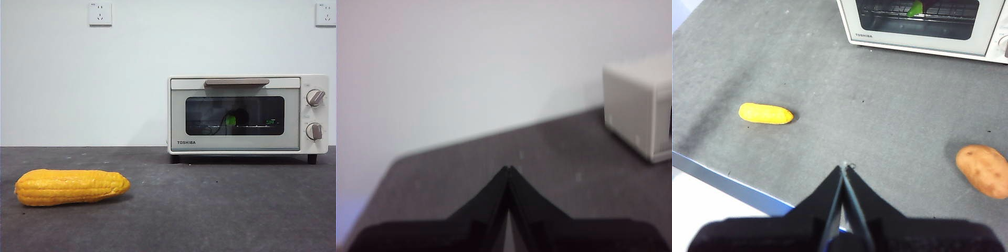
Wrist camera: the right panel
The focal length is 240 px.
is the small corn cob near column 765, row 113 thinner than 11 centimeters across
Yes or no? Yes
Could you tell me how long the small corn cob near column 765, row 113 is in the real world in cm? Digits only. 13.0
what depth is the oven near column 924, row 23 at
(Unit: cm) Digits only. 46.6
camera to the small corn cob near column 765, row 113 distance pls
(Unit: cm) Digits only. 52.4
